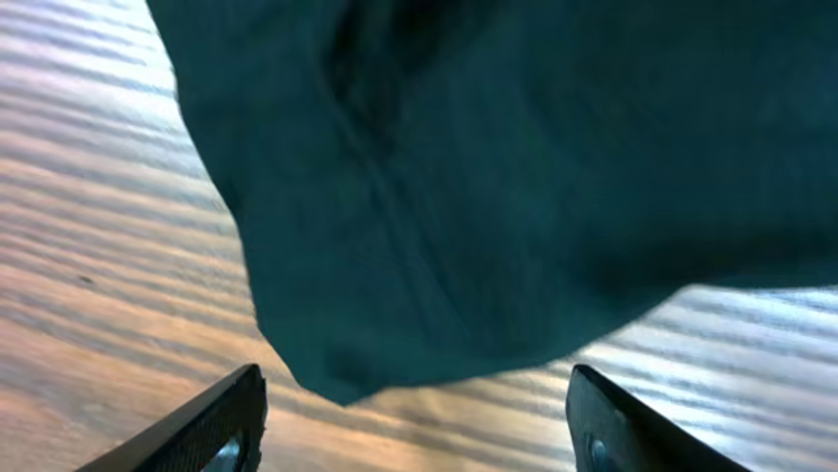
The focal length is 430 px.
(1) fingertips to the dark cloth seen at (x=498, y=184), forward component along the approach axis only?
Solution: Approx. 5.1 centimetres.
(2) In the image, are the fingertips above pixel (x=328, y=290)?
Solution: No.
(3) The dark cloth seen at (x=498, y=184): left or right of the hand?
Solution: The dark cloth seen at (x=498, y=184)? right.
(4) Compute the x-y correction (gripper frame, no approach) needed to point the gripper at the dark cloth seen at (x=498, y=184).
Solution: Shift 2.4 centimetres to the right and 3.0 centimetres up.
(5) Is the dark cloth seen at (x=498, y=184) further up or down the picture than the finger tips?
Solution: The dark cloth seen at (x=498, y=184) is further up in the picture.
